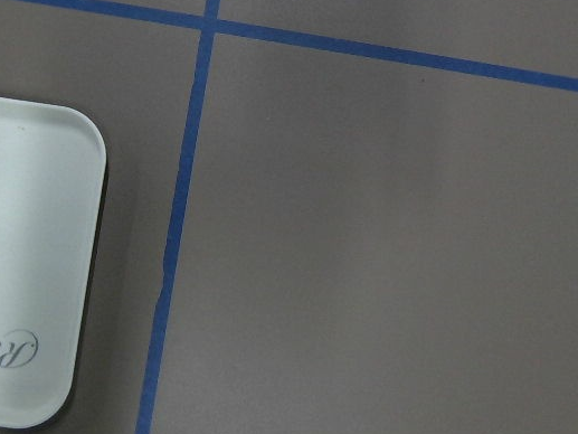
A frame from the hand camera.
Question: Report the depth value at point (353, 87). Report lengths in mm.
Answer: 387

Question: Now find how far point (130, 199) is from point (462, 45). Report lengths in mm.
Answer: 274

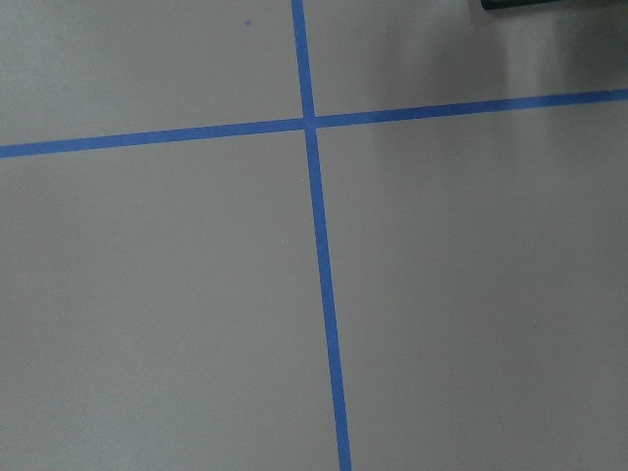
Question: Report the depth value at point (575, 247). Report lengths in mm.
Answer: 399

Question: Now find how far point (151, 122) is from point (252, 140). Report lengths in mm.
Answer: 88

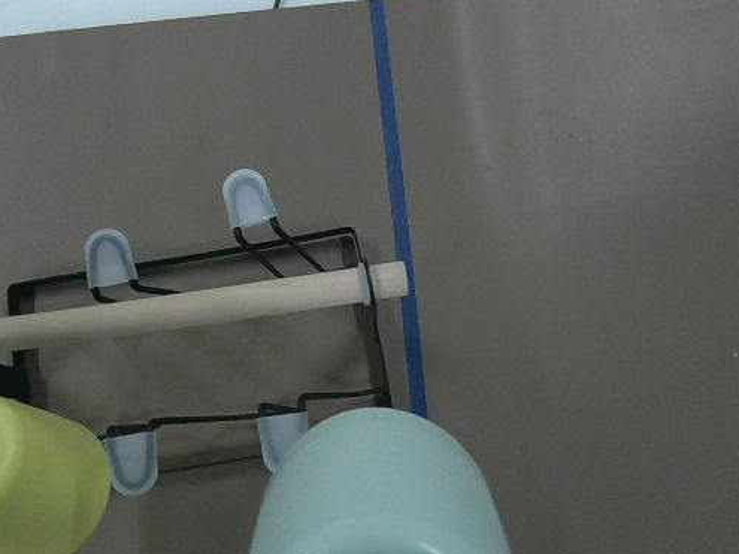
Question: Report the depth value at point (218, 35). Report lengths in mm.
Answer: 484

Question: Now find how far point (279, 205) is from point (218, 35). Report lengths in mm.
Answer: 133

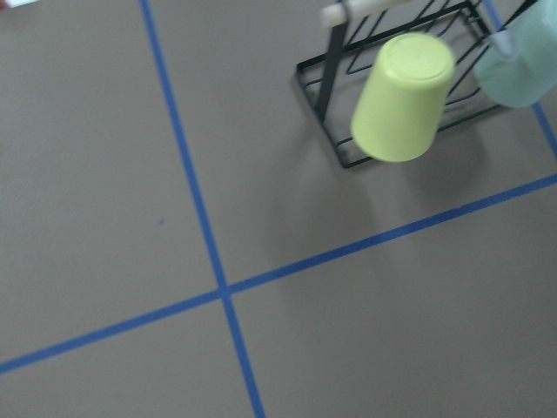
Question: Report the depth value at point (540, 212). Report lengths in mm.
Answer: 445

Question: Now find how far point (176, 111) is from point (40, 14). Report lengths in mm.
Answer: 212

